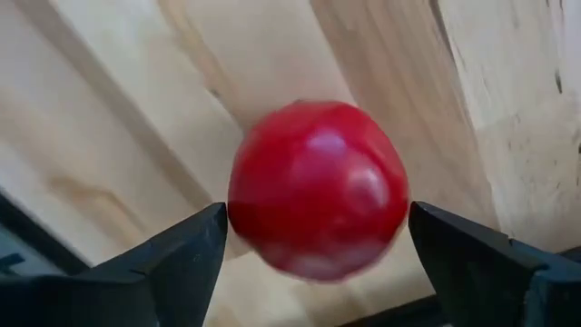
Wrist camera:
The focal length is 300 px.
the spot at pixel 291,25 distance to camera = 11.7 cm.
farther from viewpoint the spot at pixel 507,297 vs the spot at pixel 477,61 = The spot at pixel 477,61.
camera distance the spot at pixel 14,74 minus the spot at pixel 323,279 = 2.2 cm.
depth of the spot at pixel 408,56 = 12.3 cm.
